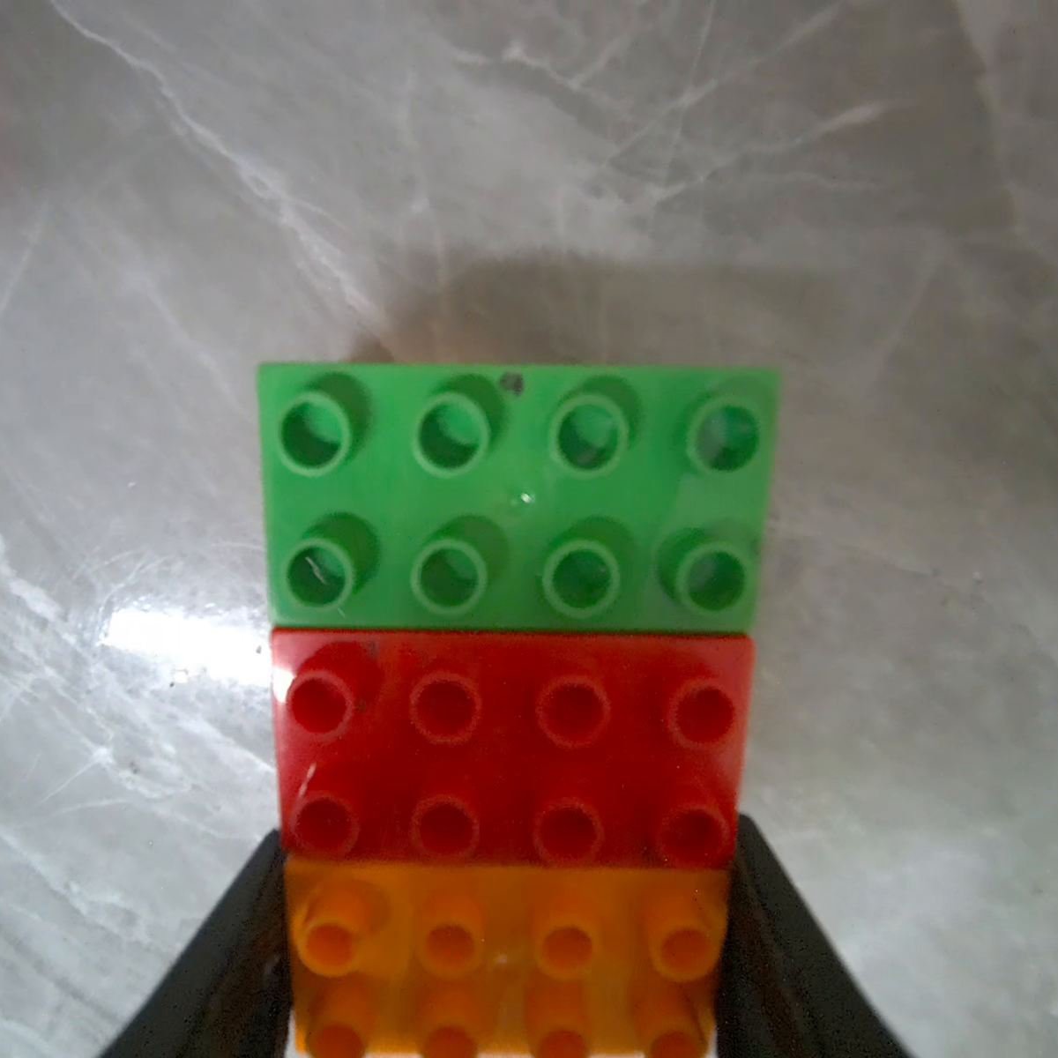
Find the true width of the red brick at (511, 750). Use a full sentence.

The estimated width of the red brick at (511, 750) is 0.030m.

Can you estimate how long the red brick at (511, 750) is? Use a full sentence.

In real life, the red brick at (511, 750) is about 0.061m long.

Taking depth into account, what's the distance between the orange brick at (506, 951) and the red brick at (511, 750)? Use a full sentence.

The orange brick at (506, 951) and the red brick at (511, 750) sit about 0.028m from each other.

